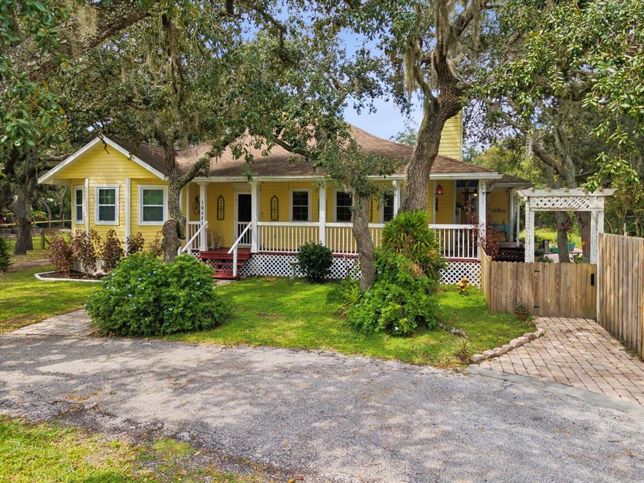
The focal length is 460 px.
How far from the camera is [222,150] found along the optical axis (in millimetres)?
11680

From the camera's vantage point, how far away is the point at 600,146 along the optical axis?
1859cm

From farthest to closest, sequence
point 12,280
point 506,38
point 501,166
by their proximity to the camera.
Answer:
point 501,166
point 12,280
point 506,38

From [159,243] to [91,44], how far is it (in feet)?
24.8

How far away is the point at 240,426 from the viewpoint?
4.17m

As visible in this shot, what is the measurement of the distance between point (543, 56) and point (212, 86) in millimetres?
5923

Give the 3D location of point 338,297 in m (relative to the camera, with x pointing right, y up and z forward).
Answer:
(0.34, -1.18, 9.59)

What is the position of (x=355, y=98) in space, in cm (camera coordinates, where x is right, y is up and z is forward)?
(95, 410, 1312)

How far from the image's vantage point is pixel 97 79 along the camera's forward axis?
12.1 metres

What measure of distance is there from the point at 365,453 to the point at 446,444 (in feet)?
2.33

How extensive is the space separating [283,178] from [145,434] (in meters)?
10.7

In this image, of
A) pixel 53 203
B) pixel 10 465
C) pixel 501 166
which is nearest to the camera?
pixel 10 465

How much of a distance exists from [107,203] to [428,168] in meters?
11.2

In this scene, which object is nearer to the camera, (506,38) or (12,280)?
(506,38)

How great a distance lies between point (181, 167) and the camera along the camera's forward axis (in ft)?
53.4

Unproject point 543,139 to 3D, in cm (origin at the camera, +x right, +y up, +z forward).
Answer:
(823, 381, 1705)

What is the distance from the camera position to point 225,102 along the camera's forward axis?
10539mm

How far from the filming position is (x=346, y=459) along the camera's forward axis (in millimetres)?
3557

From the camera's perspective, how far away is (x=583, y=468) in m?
3.42

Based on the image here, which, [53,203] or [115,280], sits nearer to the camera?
[115,280]

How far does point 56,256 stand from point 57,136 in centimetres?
1039

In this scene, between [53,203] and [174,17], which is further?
[53,203]

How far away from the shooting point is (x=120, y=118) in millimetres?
13312
